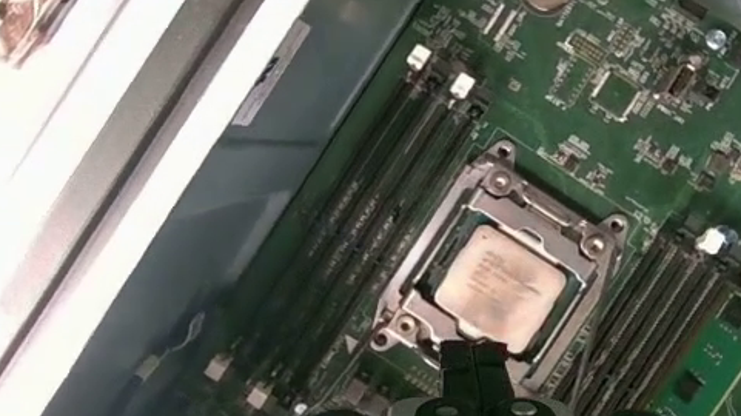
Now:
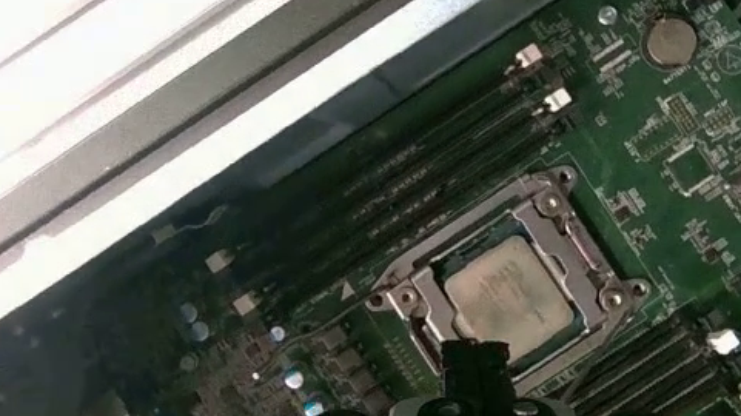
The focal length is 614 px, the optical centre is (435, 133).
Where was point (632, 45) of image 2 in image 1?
[514, 4]
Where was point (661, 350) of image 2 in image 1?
[661, 273]
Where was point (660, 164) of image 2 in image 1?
[586, 102]
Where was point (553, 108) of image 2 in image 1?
[462, 95]
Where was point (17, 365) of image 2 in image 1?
out of view
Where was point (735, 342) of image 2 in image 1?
[721, 238]
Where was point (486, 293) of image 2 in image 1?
[476, 290]
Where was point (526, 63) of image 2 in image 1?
[420, 65]
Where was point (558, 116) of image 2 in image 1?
[470, 100]
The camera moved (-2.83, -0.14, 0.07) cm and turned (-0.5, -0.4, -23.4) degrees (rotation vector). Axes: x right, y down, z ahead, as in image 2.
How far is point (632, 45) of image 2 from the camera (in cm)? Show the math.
Same point in image 1: (514, 4)
Lens distortion: small
Without the rotation = (514, 4) rotated by (0.5, 0.4, 23.4) degrees = (564, 41)
Disparity in x = 564 - 632 = -68 px
Pixels from centre = 564 - 435 = 129 px
Depth = (focal length * move right - pixels from centre * move ahead) / disparity = (614 * (-2.83) - 129 * 0.07) / (-68) = (-1737.62 - 9.03) / (-68) = -1746.65 / (-68) = 25.7 cm
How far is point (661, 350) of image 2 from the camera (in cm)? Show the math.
Same point in image 1: (661, 273)
Lens distortion: small
Without the rotation = (661, 273) rotated by (0.5, 0.4, 23.4) degrees = (592, 347)
Disparity in x = 592 - 661 = -69 px
Pixels from centre = 592 - 435 = 157 px
Depth = (focal length * move right - pixels from centre * move ahead) / disparity = (614 * (-2.83) - 157 * 0.07) / (-69) = (-1737.62 - 10.99) / (-69) = -1748.61 / (-69) = 25.3 cm
